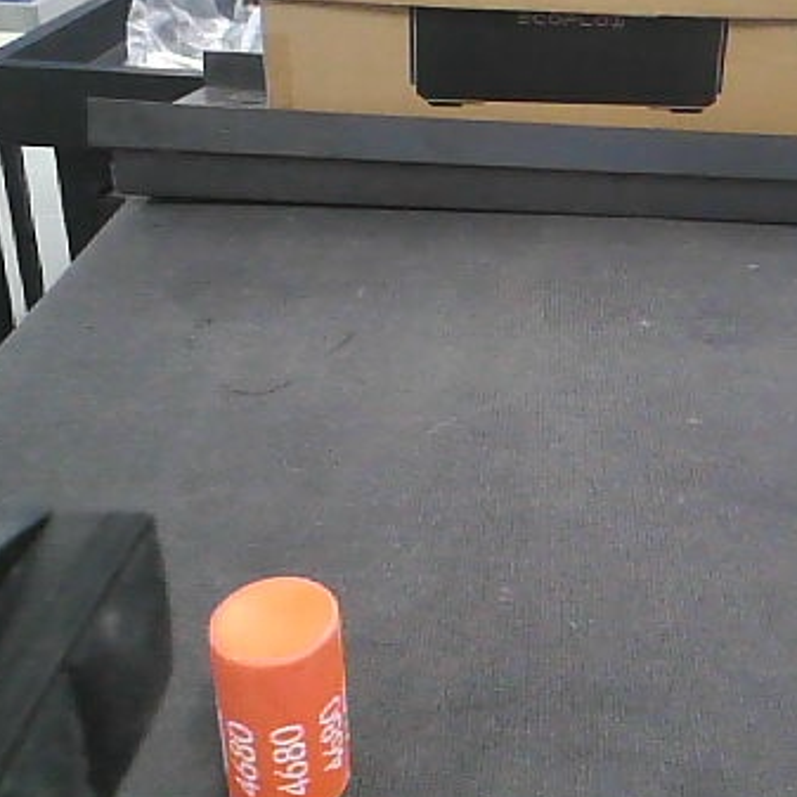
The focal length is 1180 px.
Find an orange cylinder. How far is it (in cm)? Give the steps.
Location: (275, 634)
Edges: (218, 707), (343, 695)
Size in pixels = √((343 − 218)² + (707 − 695)²) = 126 px
Actual size ≈ 4.2 cm
Depth = focal length × actual size ÷ size in pixels = 1180 × 4.2 ÷ 126 = 39.3 cm
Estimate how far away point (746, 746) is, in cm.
47.3
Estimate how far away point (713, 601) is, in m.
0.55
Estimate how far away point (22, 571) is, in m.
0.10
